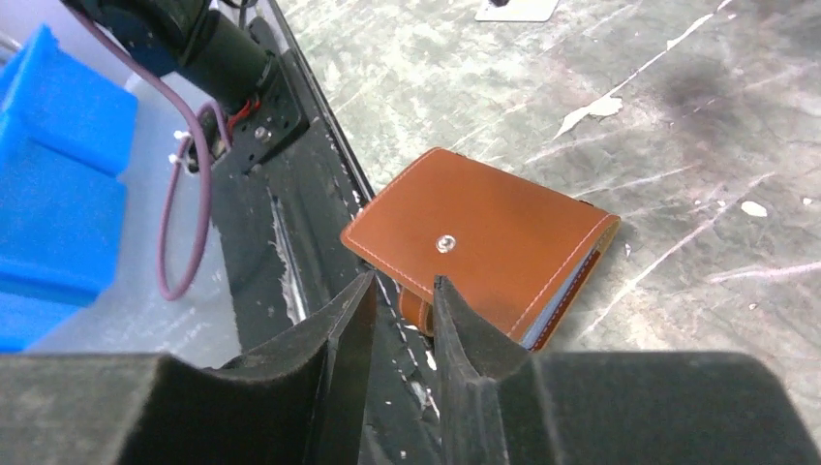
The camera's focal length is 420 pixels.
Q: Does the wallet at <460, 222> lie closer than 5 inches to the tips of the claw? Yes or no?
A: Yes.
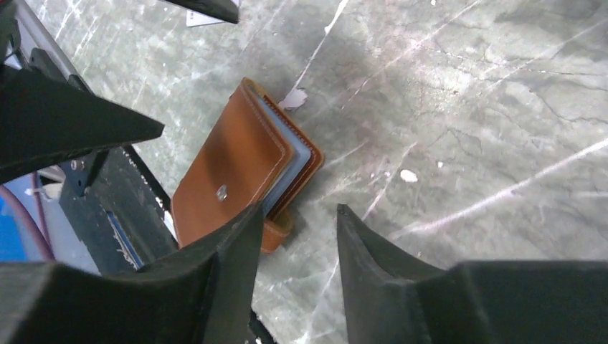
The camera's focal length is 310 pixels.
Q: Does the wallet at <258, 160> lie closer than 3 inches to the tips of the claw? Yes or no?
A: Yes.
